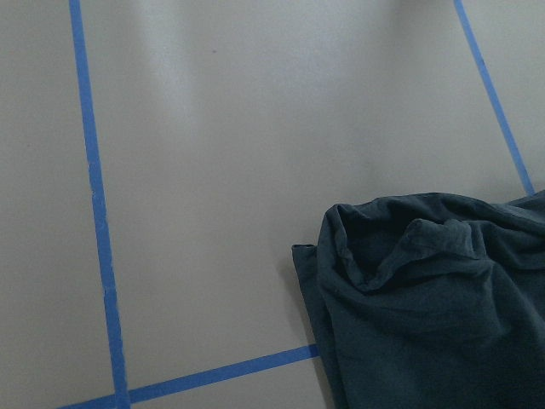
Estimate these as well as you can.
[request] For this image, is the surface at x=469, y=246 less than 50 cm away from the camera? (yes/no)
[reply] yes
[request] How far is the surface at x=318, y=380 from me, looking through this camera (centimetres)? Reply in plain English.
[reply] About 32.1 cm from the camera.
[request] what is distance of the surface at x=266, y=392 to the camera
Measure in centimetres. Reply in plain English.
[reply] About 31.3 cm.
[request] Is the surface at x=2, y=291 located more distant from the camera compared to the surface at x=490, y=201? (yes/no)
[reply] no
[request] Looking at this photo, what's the depth of the surface at x=134, y=237 (centimetres)? Reply in plain English.
[reply] Around 32.9 cm.
